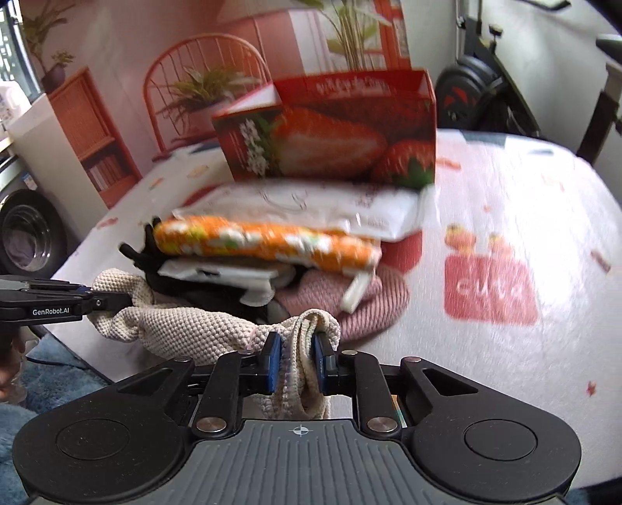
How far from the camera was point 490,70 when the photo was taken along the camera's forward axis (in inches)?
25.87

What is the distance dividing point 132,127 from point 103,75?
0.230 meters

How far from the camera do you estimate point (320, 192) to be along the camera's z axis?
0.993 feet

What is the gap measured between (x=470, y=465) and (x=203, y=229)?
0.737 feet

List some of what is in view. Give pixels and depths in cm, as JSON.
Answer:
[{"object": "strawberry box", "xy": [331, 132], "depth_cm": 32.9}, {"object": "orange packet", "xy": [264, 243], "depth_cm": 21.0}]

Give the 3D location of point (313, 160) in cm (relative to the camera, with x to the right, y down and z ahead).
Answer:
(2.1, -14.8, 36.9)

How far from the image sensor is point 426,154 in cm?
30.2

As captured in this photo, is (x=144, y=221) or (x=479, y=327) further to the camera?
(x=144, y=221)

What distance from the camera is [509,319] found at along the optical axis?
199 millimetres

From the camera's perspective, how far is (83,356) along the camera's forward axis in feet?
0.939

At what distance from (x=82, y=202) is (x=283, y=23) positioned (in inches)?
49.58

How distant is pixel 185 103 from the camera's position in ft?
2.541

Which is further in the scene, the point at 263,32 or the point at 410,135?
the point at 263,32

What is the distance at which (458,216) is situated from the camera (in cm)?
29.9

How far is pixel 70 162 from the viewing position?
1007mm

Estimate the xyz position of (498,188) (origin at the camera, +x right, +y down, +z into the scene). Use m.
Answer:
(0.275, -0.114, 0.317)

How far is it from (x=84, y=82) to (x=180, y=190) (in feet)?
2.180

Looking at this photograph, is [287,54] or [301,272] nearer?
[301,272]
